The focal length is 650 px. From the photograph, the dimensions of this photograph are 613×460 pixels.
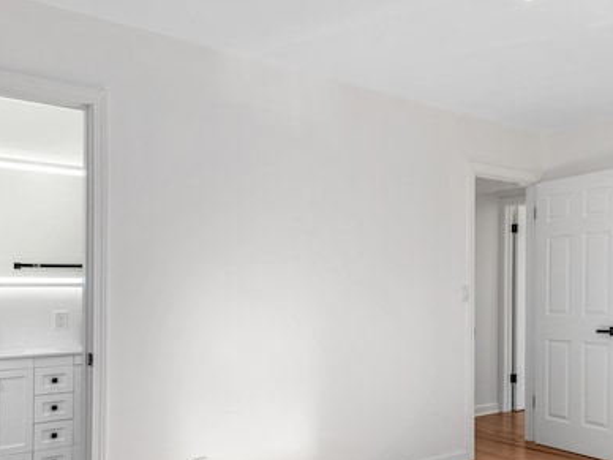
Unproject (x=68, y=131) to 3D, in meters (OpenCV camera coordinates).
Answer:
(-1.58, -0.65, 4.64)

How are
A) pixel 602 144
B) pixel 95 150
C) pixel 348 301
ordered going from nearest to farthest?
pixel 95 150 → pixel 348 301 → pixel 602 144

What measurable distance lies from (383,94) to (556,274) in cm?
199

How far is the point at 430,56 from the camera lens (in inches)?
141

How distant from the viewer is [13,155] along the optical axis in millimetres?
4510

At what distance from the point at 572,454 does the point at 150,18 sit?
4.01 m

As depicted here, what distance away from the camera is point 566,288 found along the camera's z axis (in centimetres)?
477

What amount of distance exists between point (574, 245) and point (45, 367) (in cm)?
375

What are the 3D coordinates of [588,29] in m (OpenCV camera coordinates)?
(1.39, -0.99, 3.16)

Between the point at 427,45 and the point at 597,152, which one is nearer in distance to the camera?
the point at 427,45

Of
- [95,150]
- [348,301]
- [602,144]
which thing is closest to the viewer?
[95,150]

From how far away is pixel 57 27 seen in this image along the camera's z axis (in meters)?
3.12

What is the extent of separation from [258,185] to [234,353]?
3.03 feet

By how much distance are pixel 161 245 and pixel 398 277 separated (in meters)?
1.63

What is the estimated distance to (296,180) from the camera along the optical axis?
3796 millimetres

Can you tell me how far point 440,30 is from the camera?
128 inches

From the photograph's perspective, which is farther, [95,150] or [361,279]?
[361,279]

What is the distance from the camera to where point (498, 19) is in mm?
3098

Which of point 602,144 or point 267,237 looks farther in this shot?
point 602,144

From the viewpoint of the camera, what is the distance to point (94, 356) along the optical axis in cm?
307

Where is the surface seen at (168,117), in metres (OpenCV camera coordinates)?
(-0.67, -0.55, 3.37)

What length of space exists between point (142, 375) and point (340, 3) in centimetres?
196

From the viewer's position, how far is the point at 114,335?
3.11 meters
